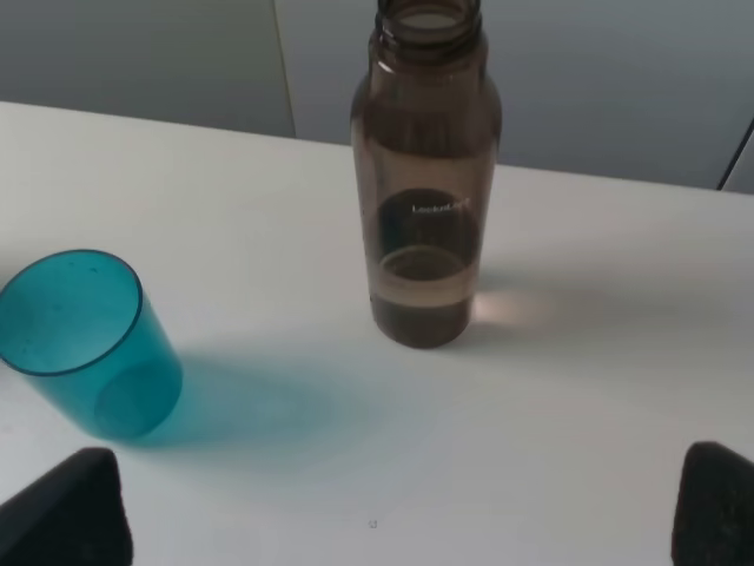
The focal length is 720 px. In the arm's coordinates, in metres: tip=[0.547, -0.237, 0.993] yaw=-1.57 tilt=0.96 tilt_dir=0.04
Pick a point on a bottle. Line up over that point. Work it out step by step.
Bottle: at (425, 112)
Spot straight below the gripper: below the image
Offset right in the image ≈ 0.016 m
Offset up in the image ≈ 0.182 m
Image right, in the arm's axes = (cos(yaw), sin(yaw)) = (cos(-1.57), sin(-1.57)) = (0.001, -1.000)
Image up, in the arm's axes = (-sin(yaw), cos(yaw)) = (1.000, 0.001)
Move = offset right * image right + offset up * image up = 0.016 * (0.001, -1.000) + 0.182 * (1.000, 0.001) = (0.182, -0.016) m
Target = tip + move = (0.547, -0.237) + (0.182, -0.016) = (0.729, -0.253) m
Distance to move = sqrt(0.182^2 + (-0.016)^2) = 0.183 m
Lined up to begin with (within 0.02 m)? 0.183 >= 0.02, so no
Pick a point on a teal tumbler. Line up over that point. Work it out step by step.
Teal tumbler: at (83, 333)
Spot straight below the gripper: below the image
Offset right in the image ≈ -0.175 m
Offset up in the image ≈ 0.158 m
Image right, in the arm's axes = (cos(yaw), sin(yaw)) = (cos(-1.57), sin(-1.57)) = (0.001, -1.000)
Image up, in the arm's axes = (-sin(yaw), cos(yaw)) = (1.000, 0.001)
Move = offset right * image right + offset up * image up = -0.175 * (0.001, -1.000) + 0.158 * (1.000, 0.001) = (0.158, 0.175) m
Target = tip + move = (0.547, -0.237) + (0.158, 0.175) = (0.705, -0.062) m
Distance to move = sqrt(0.158^2 + 0.175^2) = 0.236 m
Lined up to begin with (within 0.02 m)? 0.236 >= 0.02, so no
